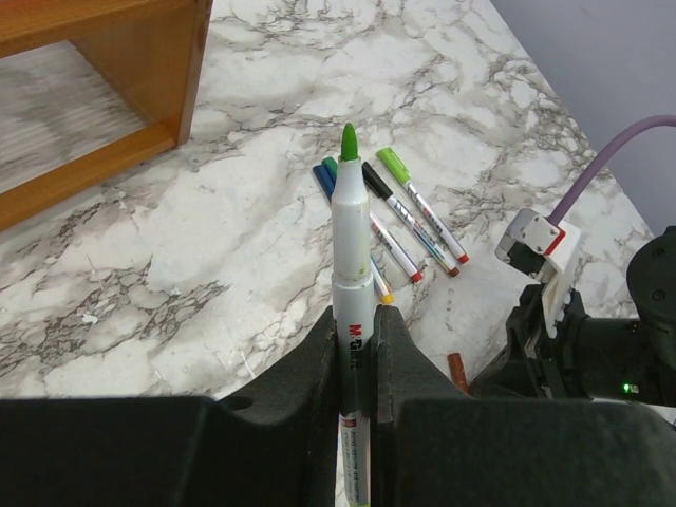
Of the pair point x=238, y=218 and point x=5, y=23, the one farther out is point x=238, y=218.
Point x=174, y=385 is at a depth of 319 millimetres.
Comparing point x=78, y=124 and point x=524, y=266, the smaller distance from the camera belongs to point x=524, y=266.
From where the picture was taken, point x=670, y=66 is about 555 millimetres away.
Measured in 3D, the distance from point x=539, y=232 to point x=5, y=23 is 284 millimetres.
Measured from the camera, point x=539, y=232 is 277 millimetres away.
The Euclidean distance from point x=670, y=66 to point x=174, y=385 measures 680 millimetres.
